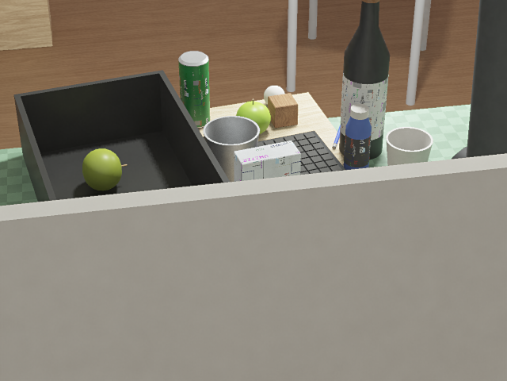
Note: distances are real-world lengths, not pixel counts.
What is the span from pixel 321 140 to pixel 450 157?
0.743 feet

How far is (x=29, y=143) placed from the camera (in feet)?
5.45

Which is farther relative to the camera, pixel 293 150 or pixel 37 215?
pixel 293 150

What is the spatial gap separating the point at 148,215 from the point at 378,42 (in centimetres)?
97.6

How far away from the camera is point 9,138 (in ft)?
10.25

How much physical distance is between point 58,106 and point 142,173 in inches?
7.30

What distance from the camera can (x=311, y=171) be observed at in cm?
177.1

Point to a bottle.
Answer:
[357,138]

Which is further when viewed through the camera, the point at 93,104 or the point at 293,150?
the point at 93,104

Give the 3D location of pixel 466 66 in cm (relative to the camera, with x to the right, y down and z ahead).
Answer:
(70.5, -41.1, 349.5)

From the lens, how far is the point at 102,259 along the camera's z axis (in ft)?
2.75

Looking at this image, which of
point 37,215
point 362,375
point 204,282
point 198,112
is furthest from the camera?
point 198,112

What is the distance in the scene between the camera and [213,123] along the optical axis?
1.73 m

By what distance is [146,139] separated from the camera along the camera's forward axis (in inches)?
74.01

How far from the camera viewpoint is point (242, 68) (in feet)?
11.42

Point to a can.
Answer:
(195, 86)

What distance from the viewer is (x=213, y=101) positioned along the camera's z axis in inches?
130.12

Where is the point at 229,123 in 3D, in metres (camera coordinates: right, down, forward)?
(-0.040, -0.111, 1.745)

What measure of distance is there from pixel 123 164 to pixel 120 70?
171.1 centimetres
